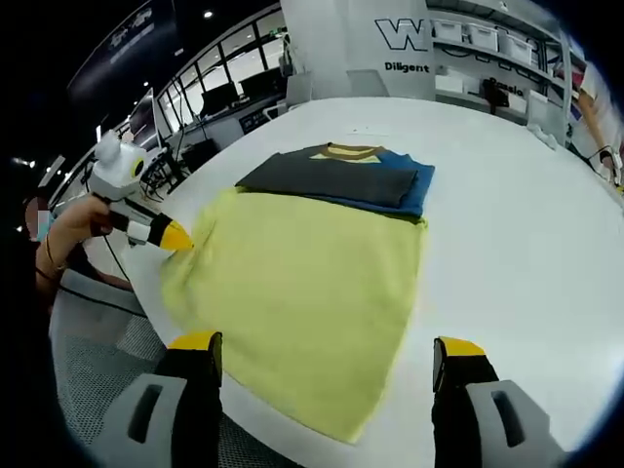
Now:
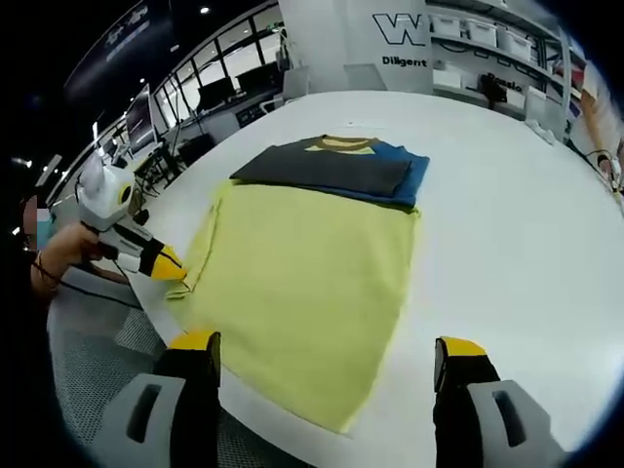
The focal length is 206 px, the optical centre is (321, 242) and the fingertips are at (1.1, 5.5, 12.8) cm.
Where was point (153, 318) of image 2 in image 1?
[155, 322]
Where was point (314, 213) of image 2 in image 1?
[320, 222]
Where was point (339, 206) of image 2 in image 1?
[345, 216]
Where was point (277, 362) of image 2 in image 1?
[280, 369]
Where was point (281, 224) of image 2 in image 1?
[286, 234]
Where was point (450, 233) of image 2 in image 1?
[456, 242]
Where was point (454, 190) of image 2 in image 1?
[460, 199]
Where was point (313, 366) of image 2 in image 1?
[318, 374]
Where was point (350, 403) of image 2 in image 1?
[357, 412]
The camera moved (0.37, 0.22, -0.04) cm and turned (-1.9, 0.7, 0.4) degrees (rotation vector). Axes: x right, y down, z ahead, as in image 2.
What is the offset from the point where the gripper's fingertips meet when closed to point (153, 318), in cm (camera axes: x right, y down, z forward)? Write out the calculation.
Match in image 1: (155, 322)
Lens distortion: too large to triangulate
Depth: about 19.8 cm
Right of the camera: about -23.0 cm
Down from the camera: about 10.4 cm
From the fingertips = (right, down, depth) - fingertips = (-23.0, 10.4, 19.8) - (1.1, 5.5, 12.8) = (-24.1, 4.9, 7.0) cm
Between the fingers? no
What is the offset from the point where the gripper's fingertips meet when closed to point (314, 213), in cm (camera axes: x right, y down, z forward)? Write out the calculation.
Match in image 1: (320, 222)
Lens distortion: small
Without the rotation = (320, 222) rotated by (1.9, -0.7, -0.4) degrees = (317, 215)
Shift in x = 317 - 314 = 3 px, too small to triangulate
Depth: about 25.9 cm
Right of the camera = (x - centre x) * depth / focal length = (314 - 321) * 25.9 / 206 = -0.9 cm
Down from the camera = (y - centre y) * depth / focal length = (213 - 242) * 25.9 / 206 = -3.6 cm
From the fingertips = (right, down, depth) - fingertips = (-0.9, -3.6, 25.9) - (1.1, 5.5, 12.8) = (-2.0, -9.1, 13.1) cm
Between the fingers? no
